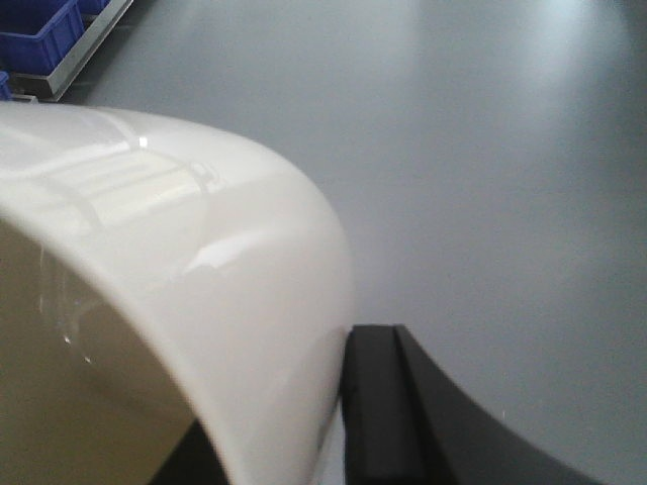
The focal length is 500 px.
Pixel (335,301) is how far from the camera, in m?
=> Looks like 0.11 metres.
Tell me: pixel (613,362) or pixel (297,63), which is nearer the camera?
=> It's pixel (613,362).
How far does the camera sit from pixel (598,150), in m?
=> I'd estimate 2.06 metres.
Looking at this photo, would you say pixel (51,421) is nearer to the camera than pixel (233,79)?
=> Yes
What distance is pixel (571,121) from the camera at, in m?
=> It's 2.20 metres away.
